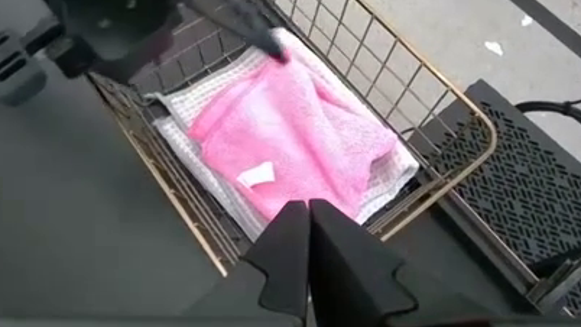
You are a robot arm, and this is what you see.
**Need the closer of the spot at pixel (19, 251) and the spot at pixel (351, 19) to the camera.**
spot at pixel (19, 251)

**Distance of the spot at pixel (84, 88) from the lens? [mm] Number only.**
489

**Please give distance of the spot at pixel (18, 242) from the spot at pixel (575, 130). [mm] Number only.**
1314

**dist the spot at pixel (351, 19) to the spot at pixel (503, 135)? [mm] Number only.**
861

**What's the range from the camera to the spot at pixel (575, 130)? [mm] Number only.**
1265

